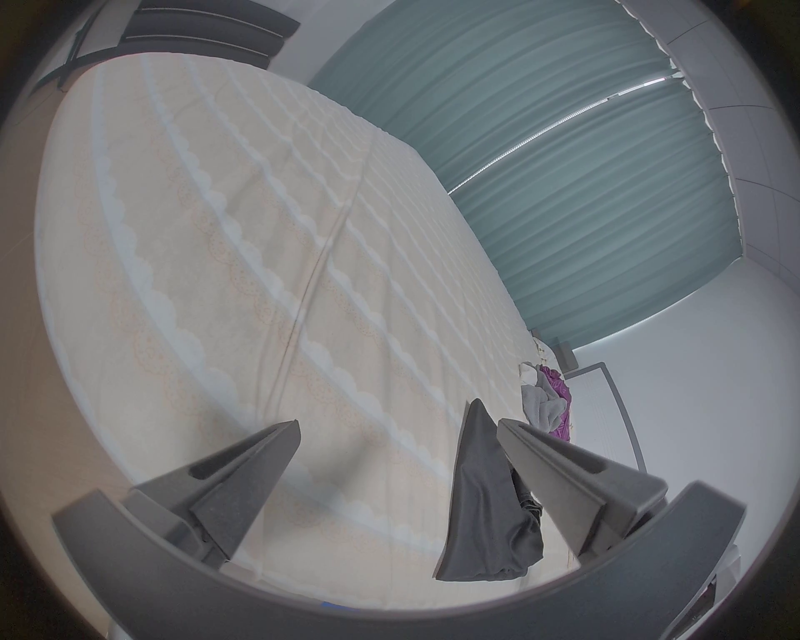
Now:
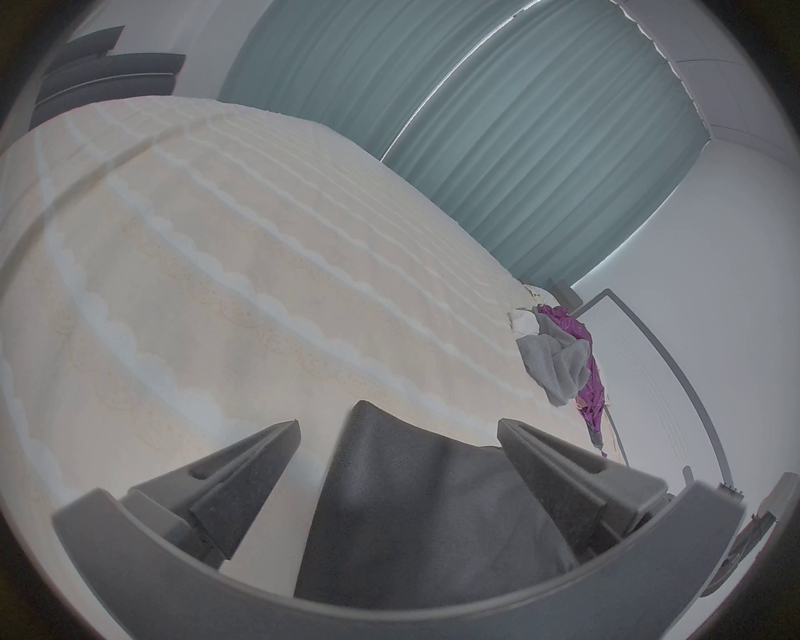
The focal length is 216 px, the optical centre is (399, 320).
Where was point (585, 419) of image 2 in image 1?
hidden
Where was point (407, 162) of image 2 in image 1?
[470, 202]
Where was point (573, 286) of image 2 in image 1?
[574, 350]
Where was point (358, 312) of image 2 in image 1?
[466, 358]
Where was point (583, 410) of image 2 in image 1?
hidden
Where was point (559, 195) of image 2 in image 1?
[588, 271]
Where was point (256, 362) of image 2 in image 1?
[446, 378]
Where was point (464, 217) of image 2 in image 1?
[503, 263]
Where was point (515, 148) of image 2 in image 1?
[565, 221]
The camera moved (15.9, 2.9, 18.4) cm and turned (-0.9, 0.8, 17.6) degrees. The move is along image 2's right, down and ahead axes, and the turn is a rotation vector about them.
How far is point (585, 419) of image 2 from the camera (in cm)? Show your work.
Same point in image 1: hidden, so can't triangulate
Depth ~ 45.8 cm
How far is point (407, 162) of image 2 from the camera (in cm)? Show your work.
Same point in image 1: (470, 202)
Lens distortion: too large to triangulate
Depth ~ 118.3 cm
